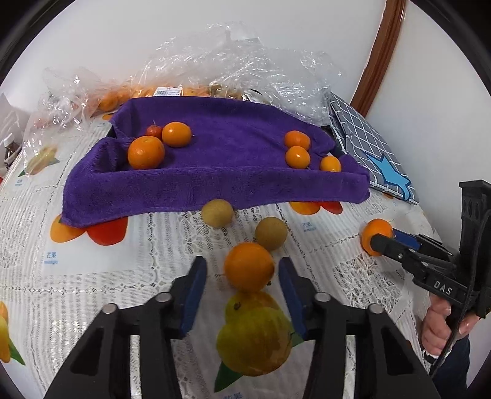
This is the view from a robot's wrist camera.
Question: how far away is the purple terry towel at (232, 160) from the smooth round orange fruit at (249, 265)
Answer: It comes to 14.6 centimetres.

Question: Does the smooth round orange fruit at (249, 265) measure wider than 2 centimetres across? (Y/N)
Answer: Y

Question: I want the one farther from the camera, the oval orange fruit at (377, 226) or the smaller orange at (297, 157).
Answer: the smaller orange

